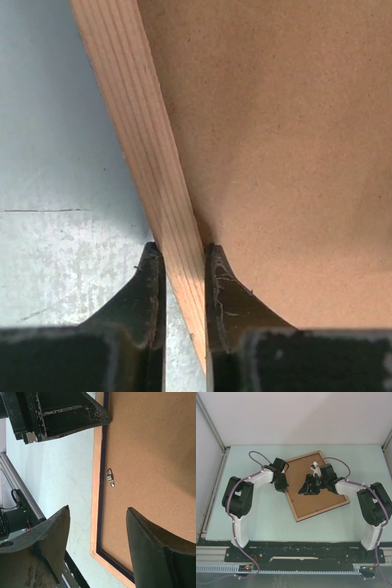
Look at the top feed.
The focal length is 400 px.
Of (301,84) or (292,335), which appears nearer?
(292,335)

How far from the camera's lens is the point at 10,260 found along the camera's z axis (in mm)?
140

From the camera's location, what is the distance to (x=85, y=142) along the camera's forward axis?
12.4 cm

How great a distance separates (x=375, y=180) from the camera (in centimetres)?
16.1

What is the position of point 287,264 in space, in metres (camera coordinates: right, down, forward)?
(0.040, 0.030, 0.174)

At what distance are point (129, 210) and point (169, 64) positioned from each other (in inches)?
2.10

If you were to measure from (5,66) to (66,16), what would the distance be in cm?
2.2

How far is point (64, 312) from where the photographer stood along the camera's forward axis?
0.525 ft

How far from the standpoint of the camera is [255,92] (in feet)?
0.42

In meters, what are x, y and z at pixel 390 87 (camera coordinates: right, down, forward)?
(0.069, -0.039, 0.140)

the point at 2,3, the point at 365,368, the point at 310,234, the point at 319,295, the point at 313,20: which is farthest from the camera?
the point at 319,295

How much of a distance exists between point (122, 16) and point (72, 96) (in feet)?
0.10

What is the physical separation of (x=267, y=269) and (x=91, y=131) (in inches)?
3.75

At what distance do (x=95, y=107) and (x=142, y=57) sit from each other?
24 mm

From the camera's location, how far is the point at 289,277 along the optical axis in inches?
7.03

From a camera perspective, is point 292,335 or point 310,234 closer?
point 292,335

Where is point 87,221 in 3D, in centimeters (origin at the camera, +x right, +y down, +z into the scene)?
(-3.9, 0.9, 14.0)

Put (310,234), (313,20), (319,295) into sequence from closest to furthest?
1. (313,20)
2. (310,234)
3. (319,295)

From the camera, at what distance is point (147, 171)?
12.1 centimetres

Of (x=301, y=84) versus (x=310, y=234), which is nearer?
(x=301, y=84)

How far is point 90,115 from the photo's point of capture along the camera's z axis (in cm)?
12.0

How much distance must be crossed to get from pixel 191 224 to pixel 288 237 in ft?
0.17

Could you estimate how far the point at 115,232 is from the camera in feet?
0.48
